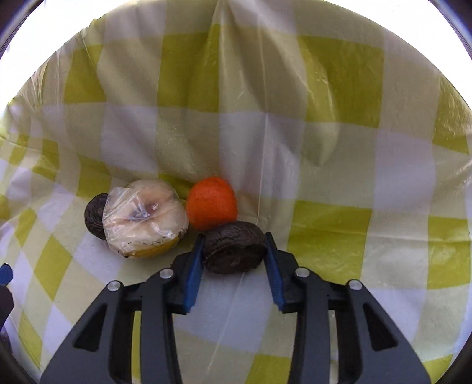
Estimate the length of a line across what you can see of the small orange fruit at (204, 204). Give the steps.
Physical size ≈ 3.3 cm
Edge pixels: (186, 210), (234, 195)
Apparent size = sqrt((234 - 186)^2 + (210 - 195)^2) = 50 px
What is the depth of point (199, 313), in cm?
9.9
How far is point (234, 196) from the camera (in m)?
0.114
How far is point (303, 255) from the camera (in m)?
0.111
